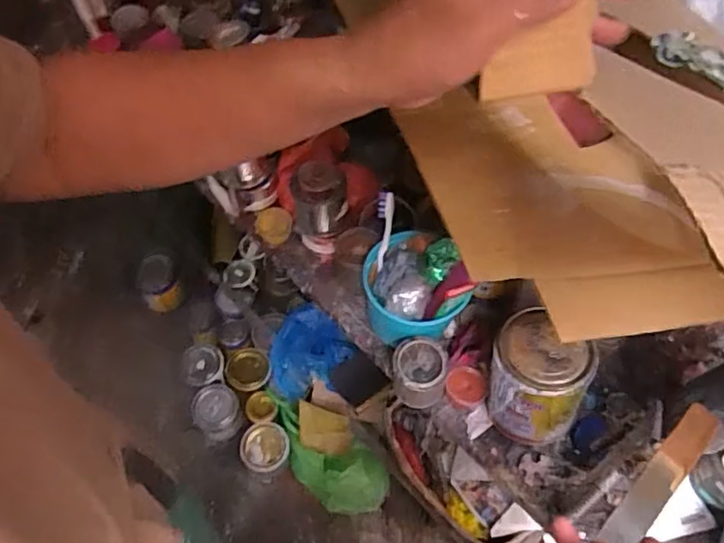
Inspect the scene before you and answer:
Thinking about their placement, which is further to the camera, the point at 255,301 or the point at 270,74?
the point at 255,301

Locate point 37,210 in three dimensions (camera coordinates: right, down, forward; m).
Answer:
(-0.814, -0.152, 1.453)

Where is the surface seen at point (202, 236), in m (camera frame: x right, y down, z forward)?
(-0.391, -0.085, 1.417)

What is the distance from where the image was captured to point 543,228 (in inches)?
21.93

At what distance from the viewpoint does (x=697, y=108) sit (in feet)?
1.630

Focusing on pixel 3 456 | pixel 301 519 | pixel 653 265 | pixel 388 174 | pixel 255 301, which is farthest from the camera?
pixel 255 301

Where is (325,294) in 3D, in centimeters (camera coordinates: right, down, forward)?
(-5.2, 3.2, 80.9)

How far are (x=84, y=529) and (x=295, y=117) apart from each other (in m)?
0.297

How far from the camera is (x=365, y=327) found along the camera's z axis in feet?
2.536

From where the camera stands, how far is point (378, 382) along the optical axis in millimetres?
1182

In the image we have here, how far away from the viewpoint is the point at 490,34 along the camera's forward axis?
29.2 cm

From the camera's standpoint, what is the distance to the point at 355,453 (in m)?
1.161

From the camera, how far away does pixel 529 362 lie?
600mm

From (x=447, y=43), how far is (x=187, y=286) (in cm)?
130.2

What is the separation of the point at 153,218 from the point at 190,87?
3.692ft

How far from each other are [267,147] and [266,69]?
0.166ft

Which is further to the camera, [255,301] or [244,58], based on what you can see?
[255,301]

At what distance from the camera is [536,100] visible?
657 millimetres

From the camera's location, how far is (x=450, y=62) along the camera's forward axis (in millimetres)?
301

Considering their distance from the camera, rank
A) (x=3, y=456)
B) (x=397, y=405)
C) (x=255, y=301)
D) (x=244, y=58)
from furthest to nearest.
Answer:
(x=255, y=301), (x=397, y=405), (x=244, y=58), (x=3, y=456)

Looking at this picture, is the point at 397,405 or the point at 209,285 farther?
the point at 209,285

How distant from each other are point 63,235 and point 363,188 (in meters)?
1.045

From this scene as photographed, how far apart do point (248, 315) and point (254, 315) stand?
0.015 m
